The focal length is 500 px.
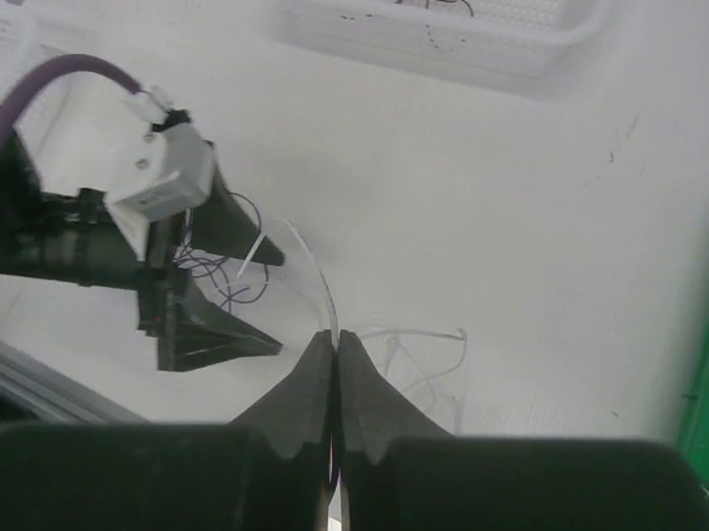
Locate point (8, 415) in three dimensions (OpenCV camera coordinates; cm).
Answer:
(-37.3, 16.2, 51.7)

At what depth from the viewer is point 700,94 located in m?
0.499

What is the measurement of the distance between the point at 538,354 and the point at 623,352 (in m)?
0.071

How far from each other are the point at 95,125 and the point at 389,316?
44.4 cm

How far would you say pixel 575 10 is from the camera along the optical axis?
1.715 feet

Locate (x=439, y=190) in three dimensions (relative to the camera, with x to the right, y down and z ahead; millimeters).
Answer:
(86, -75, 515)

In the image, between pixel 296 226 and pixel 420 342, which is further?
pixel 296 226

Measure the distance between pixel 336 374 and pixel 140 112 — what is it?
212 millimetres

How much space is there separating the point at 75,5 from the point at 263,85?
1.098ft

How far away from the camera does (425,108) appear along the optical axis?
1.792 feet

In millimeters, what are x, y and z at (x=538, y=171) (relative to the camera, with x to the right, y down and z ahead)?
(181, -92, 504)

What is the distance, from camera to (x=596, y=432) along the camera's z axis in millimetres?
426

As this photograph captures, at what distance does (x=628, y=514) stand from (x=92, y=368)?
58.5 centimetres

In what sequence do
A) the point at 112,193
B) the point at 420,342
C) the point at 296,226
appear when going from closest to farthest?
the point at 112,193, the point at 420,342, the point at 296,226

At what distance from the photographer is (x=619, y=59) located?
0.525 meters

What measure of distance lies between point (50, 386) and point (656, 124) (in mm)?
679

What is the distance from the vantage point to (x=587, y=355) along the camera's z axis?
445 millimetres

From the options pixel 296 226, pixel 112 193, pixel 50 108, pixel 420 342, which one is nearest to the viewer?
pixel 112 193

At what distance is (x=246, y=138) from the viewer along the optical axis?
0.575 m

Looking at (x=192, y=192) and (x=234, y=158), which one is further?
(x=234, y=158)

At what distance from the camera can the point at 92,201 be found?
31.3 cm

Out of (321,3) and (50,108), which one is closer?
(321,3)

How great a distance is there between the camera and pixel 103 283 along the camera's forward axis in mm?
314
